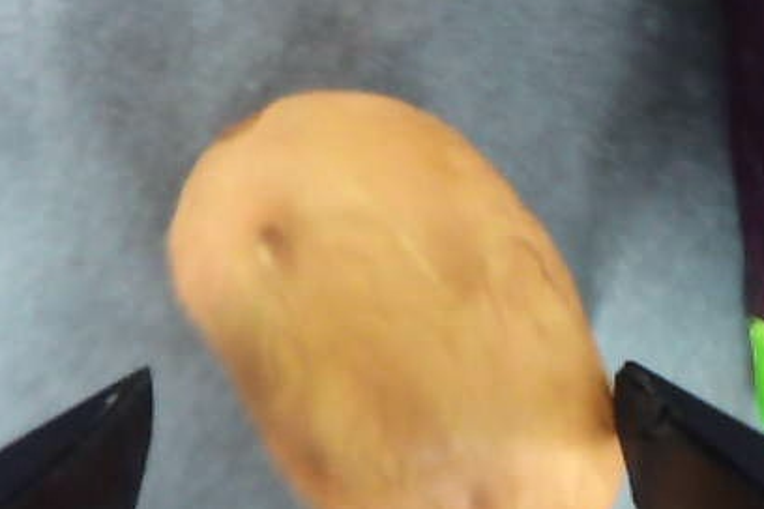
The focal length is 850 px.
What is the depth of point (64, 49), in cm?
16.1
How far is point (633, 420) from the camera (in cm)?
12.5
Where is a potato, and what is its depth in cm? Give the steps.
Position in the image: (386, 305)
Edge pixels: (264, 438), (562, 264)
Apparent size = sqrt((562 - 264)**2 + (438 - 264)**2) = 345 px
Actual size ~ 5.4 cm
Distance from the camera = focal length * actual size / apparent size = 850 * 5.4 / 345 = 13.3 cm
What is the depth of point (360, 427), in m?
0.124
